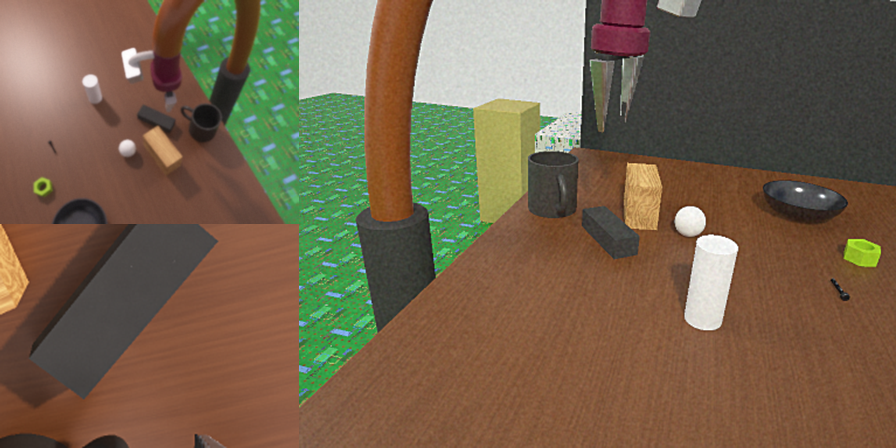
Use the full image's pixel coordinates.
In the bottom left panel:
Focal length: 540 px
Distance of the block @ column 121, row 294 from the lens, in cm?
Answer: 25.9 cm
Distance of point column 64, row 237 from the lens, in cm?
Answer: 27.5 cm
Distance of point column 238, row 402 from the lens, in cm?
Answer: 31.2 cm
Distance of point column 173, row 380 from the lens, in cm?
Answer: 30.3 cm
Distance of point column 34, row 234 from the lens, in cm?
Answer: 27.2 cm
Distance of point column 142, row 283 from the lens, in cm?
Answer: 25.9 cm
